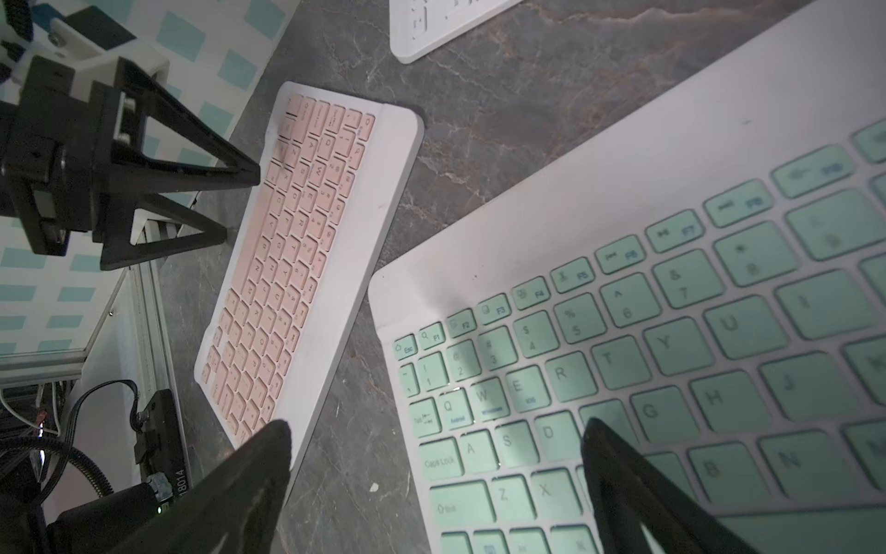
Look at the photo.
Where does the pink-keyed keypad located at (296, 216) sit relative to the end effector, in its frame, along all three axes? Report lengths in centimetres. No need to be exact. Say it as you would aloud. left: ten centimetres / up: two centimetres / forward: fourteen centimetres
